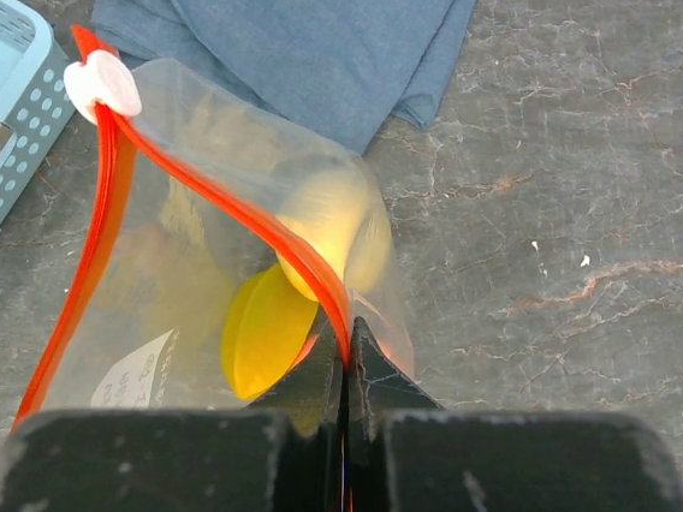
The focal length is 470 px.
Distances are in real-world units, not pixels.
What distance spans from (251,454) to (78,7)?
0.426 meters

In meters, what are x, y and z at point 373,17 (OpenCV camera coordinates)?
(0.025, -0.187, 0.371)

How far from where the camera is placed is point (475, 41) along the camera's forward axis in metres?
0.394

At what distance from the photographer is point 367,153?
37.4cm

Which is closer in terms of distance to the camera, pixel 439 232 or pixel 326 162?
pixel 326 162

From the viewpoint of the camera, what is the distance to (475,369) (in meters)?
0.369

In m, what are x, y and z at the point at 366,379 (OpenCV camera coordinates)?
(0.005, 0.025, 0.094)

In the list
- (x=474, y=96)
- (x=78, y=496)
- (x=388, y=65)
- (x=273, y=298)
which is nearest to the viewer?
(x=78, y=496)

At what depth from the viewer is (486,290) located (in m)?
0.376

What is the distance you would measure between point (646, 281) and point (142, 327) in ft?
1.345

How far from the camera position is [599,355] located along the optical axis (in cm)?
38.3

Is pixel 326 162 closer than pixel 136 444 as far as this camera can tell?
No

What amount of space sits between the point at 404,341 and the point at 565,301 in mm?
142

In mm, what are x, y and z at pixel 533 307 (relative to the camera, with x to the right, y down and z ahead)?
(157, 42, 380)

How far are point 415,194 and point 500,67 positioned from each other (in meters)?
0.134

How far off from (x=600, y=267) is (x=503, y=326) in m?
0.101

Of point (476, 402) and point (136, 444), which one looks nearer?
point (136, 444)

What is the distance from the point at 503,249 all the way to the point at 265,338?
0.673 ft

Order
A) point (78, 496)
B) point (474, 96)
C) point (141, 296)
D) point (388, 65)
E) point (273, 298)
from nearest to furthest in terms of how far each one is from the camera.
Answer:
point (78, 496), point (273, 298), point (141, 296), point (388, 65), point (474, 96)

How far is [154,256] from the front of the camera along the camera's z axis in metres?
0.343

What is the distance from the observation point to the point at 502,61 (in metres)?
0.395

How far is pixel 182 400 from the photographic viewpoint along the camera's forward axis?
338 mm

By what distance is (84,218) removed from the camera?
34.4 centimetres
